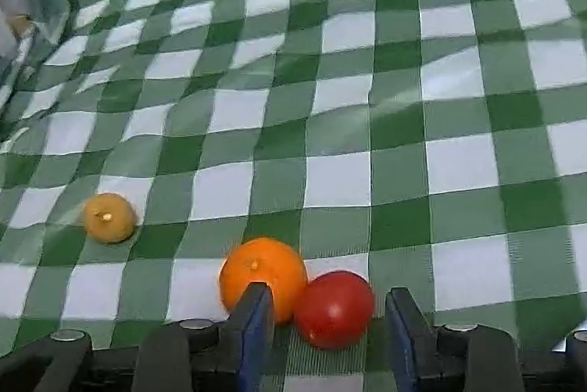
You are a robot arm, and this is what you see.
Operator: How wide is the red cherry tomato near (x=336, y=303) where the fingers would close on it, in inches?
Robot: 1.1
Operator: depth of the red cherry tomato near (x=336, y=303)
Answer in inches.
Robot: 8.7
